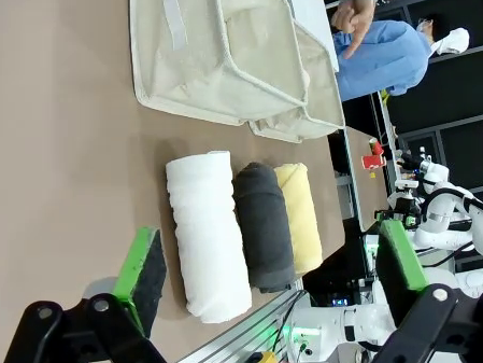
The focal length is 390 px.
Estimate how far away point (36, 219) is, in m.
0.299
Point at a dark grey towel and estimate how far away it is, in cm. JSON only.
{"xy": [266, 225], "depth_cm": 59.0}
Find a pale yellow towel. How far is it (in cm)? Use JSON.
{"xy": [300, 217], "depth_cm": 72.4}
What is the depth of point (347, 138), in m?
2.173
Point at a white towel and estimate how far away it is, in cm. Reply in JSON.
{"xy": [208, 233], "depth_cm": 44.4}
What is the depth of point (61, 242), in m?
0.319
